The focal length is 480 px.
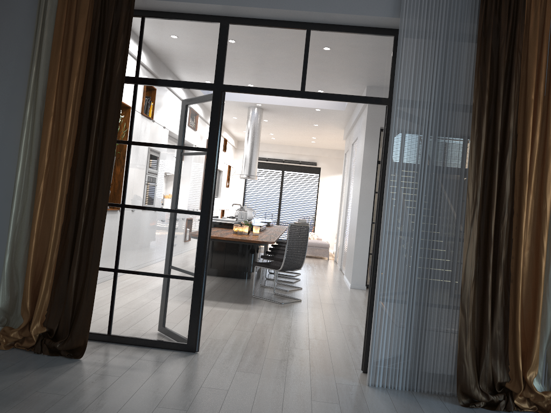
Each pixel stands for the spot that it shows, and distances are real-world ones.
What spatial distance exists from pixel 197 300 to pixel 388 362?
5.00 feet

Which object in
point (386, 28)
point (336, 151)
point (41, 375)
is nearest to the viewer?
point (41, 375)

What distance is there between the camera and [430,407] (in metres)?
3.14

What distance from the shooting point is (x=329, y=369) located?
3690 mm

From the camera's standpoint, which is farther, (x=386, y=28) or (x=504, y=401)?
(x=386, y=28)

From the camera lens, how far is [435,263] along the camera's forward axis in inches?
136

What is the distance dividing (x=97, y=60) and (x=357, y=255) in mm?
5417

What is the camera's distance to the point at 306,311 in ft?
18.7

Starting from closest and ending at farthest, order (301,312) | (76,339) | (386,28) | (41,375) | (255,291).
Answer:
(41,375) → (76,339) → (386,28) → (301,312) → (255,291)

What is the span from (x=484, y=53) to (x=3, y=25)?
11.9ft

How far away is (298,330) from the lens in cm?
477

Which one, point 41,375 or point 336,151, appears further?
point 336,151

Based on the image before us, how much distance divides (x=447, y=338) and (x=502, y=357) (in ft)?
1.21

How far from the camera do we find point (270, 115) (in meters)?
11.3

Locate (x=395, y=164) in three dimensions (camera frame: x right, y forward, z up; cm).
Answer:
(88, 349, 21)

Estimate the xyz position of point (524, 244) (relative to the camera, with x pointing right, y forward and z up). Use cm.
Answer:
(175, 335, -36)

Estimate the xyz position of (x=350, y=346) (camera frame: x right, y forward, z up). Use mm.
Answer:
(691, 4393, -1406)

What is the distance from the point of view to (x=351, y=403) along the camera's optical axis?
10.1 feet

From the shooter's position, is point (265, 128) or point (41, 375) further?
point (265, 128)

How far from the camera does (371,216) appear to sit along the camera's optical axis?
7865 millimetres

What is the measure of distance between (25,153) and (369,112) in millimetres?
5629

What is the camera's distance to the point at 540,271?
10.8 feet

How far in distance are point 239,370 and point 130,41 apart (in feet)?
8.96
